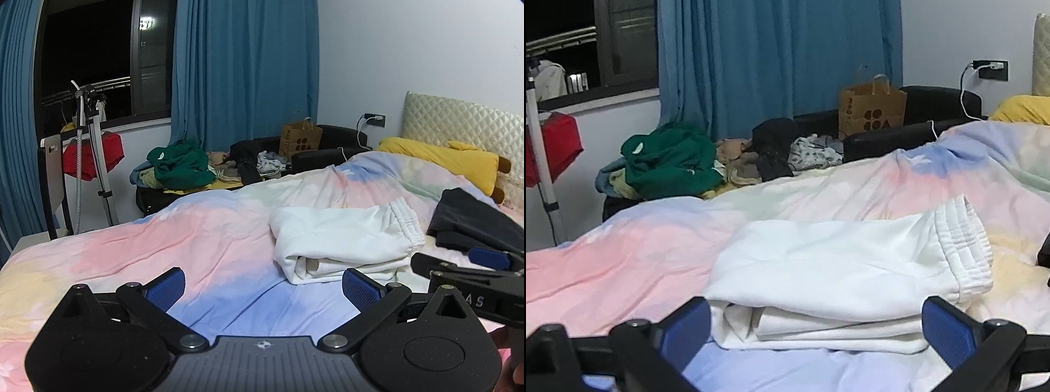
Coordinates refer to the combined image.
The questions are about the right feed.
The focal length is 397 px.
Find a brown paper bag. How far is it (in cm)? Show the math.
Location: (872, 108)
Edges: (838, 112), (907, 96)
Span in pixels = √((907 - 838)² + (112 - 96)²) = 71 px
True span ≈ 40.6 cm
Depth = focal length · true span / span in pixels = 397 · 40.6 / 71 = 227.0 cm
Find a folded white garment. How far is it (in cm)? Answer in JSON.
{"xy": [848, 275], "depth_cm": 43.0}
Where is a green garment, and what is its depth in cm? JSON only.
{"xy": [667, 161], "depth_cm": 153.2}
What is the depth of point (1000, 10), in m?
1.690
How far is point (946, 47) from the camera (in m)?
2.155
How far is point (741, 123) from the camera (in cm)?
210.7
